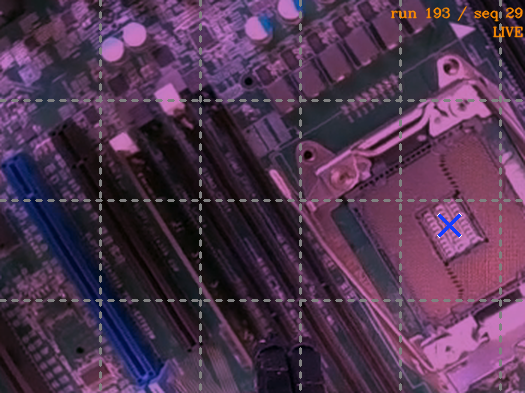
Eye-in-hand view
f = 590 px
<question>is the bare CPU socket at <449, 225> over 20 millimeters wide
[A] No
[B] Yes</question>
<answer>B</answer>
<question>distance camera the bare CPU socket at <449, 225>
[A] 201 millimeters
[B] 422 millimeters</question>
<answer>A</answer>
